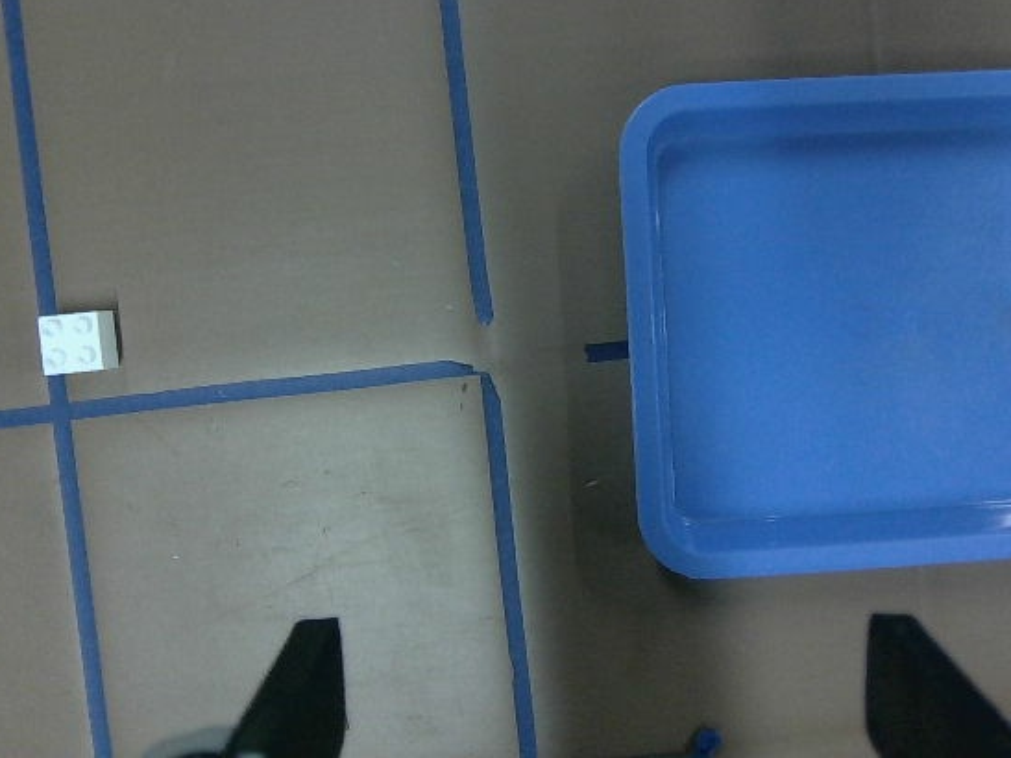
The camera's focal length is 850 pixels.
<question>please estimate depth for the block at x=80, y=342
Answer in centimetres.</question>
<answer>approx. 47.5 centimetres</answer>
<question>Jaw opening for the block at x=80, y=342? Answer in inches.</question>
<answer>approx. 1.7 inches</answer>
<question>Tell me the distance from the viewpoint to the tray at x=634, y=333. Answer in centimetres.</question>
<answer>approx. 45.6 centimetres</answer>
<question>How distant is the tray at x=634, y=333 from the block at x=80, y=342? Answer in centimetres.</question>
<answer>approx. 30.7 centimetres</answer>
